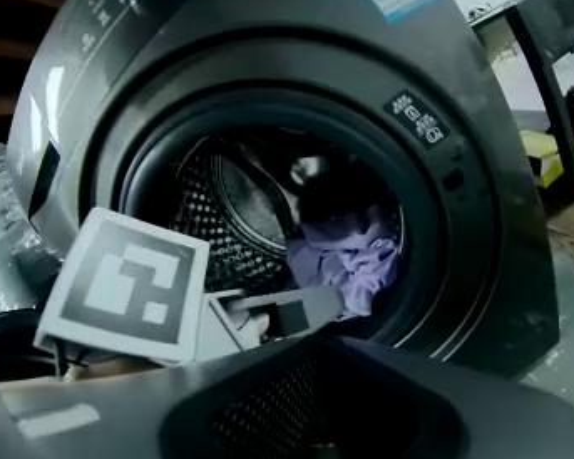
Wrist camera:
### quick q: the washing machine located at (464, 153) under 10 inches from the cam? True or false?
True

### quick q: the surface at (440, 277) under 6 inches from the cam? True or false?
False

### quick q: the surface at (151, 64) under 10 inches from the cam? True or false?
True

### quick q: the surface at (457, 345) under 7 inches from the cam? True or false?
False

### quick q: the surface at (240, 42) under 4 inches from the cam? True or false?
False

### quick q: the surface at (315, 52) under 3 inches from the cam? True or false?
False

